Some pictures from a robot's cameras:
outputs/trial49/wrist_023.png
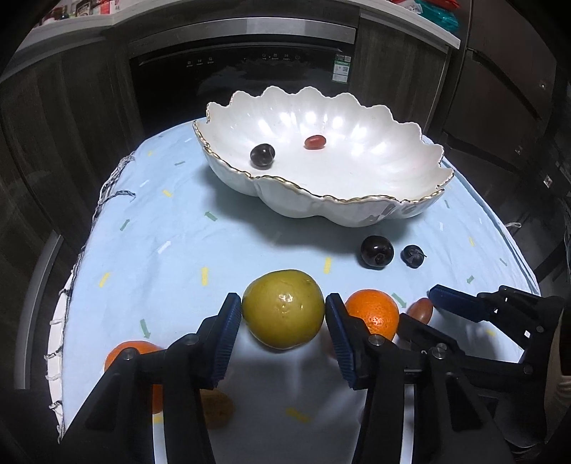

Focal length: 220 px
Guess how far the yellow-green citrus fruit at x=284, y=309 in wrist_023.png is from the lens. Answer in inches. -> 3.9
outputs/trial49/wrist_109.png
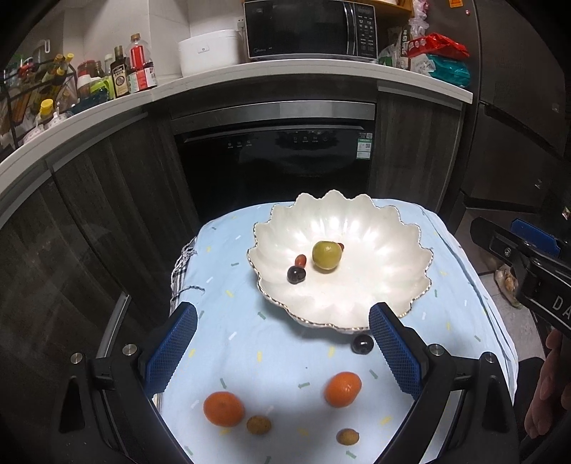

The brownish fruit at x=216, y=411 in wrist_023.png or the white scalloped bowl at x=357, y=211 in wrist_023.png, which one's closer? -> brownish fruit
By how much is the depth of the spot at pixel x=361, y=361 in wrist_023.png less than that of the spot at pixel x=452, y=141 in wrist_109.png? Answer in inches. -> 16.8
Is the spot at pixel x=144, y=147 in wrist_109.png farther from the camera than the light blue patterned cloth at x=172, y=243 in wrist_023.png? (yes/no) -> Yes.
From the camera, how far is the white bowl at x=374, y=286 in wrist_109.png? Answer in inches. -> 12.4
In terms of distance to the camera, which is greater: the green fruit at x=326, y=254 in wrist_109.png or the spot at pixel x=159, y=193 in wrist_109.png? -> spot at pixel x=159, y=193 in wrist_109.png
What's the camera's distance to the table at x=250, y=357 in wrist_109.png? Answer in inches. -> 10.0
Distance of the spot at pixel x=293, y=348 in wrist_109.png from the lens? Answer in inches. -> 10.3
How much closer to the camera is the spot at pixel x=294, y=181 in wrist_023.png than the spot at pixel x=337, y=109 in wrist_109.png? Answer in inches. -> 10.4
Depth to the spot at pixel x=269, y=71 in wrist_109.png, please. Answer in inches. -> 15.7
